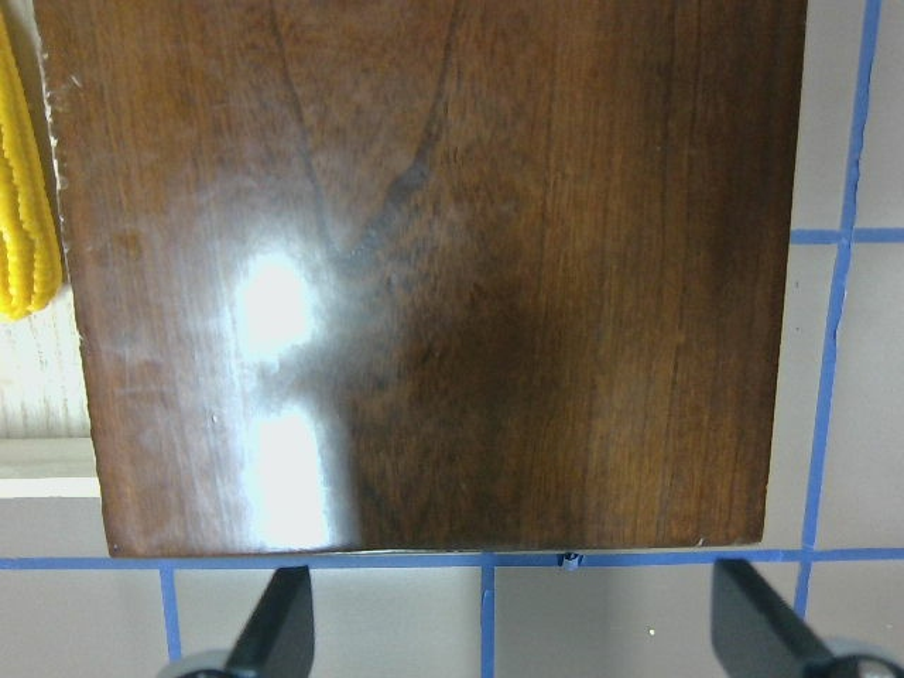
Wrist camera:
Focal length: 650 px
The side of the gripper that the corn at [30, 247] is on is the left.
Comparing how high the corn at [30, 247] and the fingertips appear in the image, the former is higher.
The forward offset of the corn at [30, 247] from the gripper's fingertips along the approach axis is 136 mm.
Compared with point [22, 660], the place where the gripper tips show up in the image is higher.
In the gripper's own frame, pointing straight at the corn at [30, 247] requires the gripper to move up.
